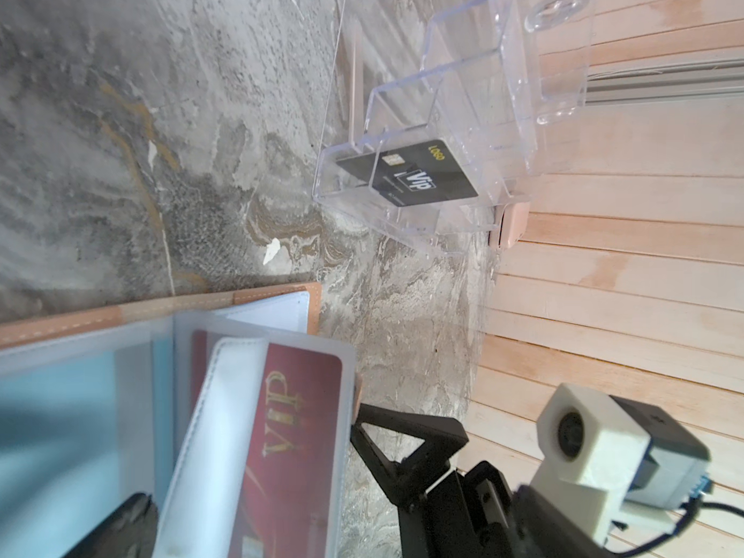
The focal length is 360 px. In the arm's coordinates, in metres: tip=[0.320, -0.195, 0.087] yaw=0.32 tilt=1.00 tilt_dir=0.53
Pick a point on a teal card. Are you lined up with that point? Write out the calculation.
Teal card: at (49, 416)
Where the gripper would land if lowered vertically: (186, 422)
Error right in the picture ≈ -0.036 m
Error up in the picture ≈ 0.021 m
Picture right, in the arm's axes = (cos(yaw), sin(yaw)) = (cos(0.32), sin(0.32)) = (0.949, 0.315)
Picture up, in the arm's axes = (-sin(yaw), cos(yaw)) = (-0.315, 0.949)
Move = error right × picture right + error up × picture up = -0.036 × (0.949, 0.315) + 0.021 × (-0.315, 0.949) = (-0.041, 0.009) m
Goal = tip + move = (0.320, -0.195) + (-0.041, 0.009) = (0.279, -0.186) m
Distance to move = √((-0.041)² + 0.009²) = 0.042 m
Lined up (within 0.02 m)? 0.042 ≥ 0.02, so no
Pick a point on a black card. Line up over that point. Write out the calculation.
Black card: at (411, 173)
Where the gripper would land if lowered vertically: (186, 422)
Error right in the picture ≈ 0.126 m
Error up in the picture ≈ 0.081 m
Picture right, in the arm's axes = (cos(yaw), sin(yaw)) = (cos(0.32), sin(0.32)) = (0.949, 0.315)
Picture up, in the arm's axes = (-sin(yaw), cos(yaw)) = (-0.315, 0.949)
Move = error right × picture right + error up × picture up = 0.126 × (0.949, 0.315) + 0.081 × (-0.315, 0.949) = (0.094, 0.117) m
Goal = tip + move = (0.320, -0.195) + (0.094, 0.117) = (0.414, -0.078) m
Distance to move = √(0.094² + 0.117²) = 0.150 m
Already lined up (within 0.02 m)? 0.150 ≥ 0.02, so no
